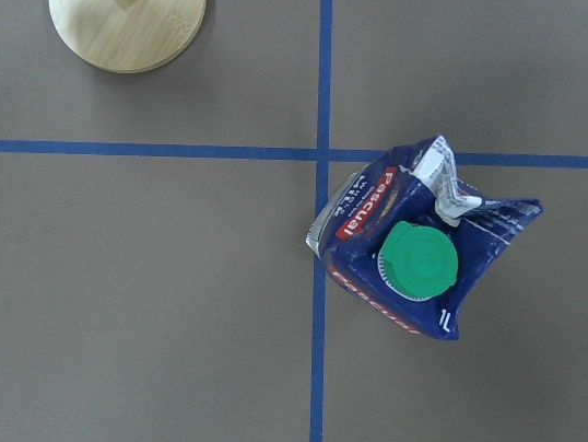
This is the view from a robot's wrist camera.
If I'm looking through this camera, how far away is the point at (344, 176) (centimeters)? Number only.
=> 41.4
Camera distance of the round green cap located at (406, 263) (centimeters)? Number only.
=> 21.7
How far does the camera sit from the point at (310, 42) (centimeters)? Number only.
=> 41.6
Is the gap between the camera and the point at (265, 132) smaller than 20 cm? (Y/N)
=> N
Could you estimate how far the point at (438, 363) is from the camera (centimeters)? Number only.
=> 41.3
